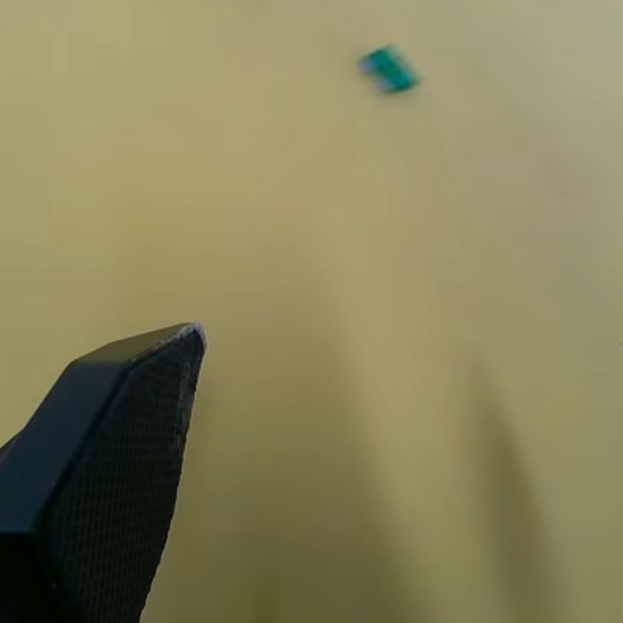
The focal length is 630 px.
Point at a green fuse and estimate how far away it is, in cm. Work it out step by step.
Location: (392, 75)
Edge pixels: (372, 52), (403, 88)
Size in the image = sqrt((403 - 372)^2 + (88 - 52)^2) = 48 px
Physical size: about 1.8 cm
Distance = focal length * physical size / size in the image = 630 * 1.8 / 48 = 23.6 cm
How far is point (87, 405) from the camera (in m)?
0.07
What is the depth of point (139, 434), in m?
0.08
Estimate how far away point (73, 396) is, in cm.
6.8
